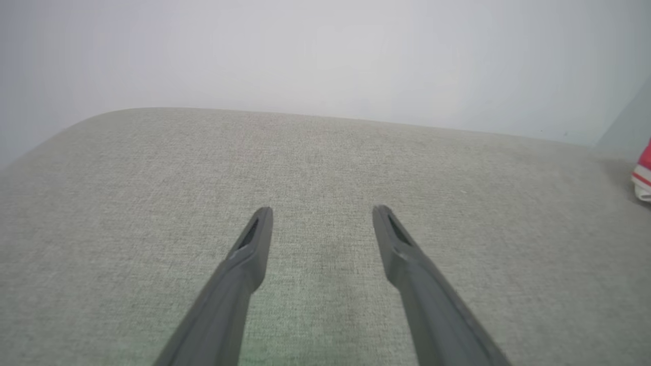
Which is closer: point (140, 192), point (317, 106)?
Point (140, 192)
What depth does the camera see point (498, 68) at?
About 46.8 centimeters
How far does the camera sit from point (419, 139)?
About 30.3 centimeters
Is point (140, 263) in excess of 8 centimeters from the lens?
Yes
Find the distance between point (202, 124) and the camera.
About 30.5 centimeters
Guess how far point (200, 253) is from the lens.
About 16.0 centimeters
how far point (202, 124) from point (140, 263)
About 19.4 centimeters
